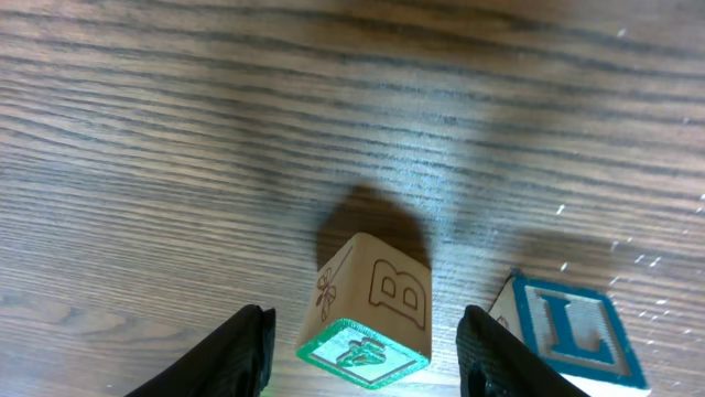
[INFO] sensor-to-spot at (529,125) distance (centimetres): 8.1
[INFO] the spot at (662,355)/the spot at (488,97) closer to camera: spot at (488,97)
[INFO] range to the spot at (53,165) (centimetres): 11.6
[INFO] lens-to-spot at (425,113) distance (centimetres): 8.3
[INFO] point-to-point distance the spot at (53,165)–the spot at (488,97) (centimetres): 13.4
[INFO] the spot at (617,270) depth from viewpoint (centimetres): 10.3
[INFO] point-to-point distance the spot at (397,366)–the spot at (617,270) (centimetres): 7.0
